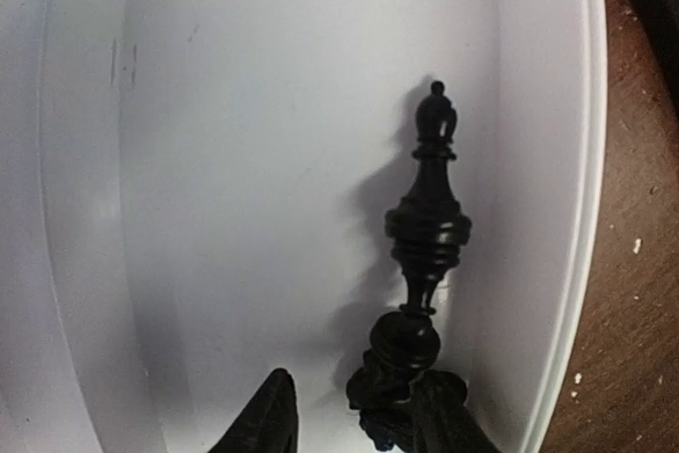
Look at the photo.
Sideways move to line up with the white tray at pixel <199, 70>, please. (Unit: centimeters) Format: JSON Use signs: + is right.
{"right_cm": -3.9}
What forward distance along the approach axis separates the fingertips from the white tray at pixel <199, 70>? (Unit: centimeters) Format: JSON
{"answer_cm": 3.0}
